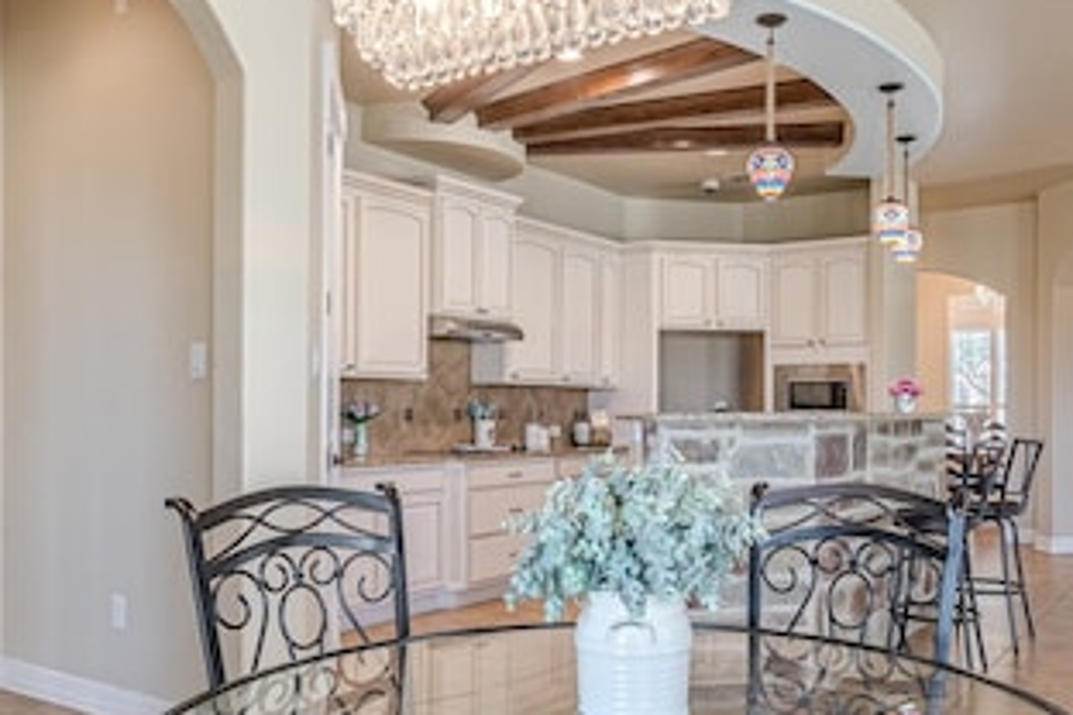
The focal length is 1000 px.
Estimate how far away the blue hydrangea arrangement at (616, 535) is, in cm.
146.8
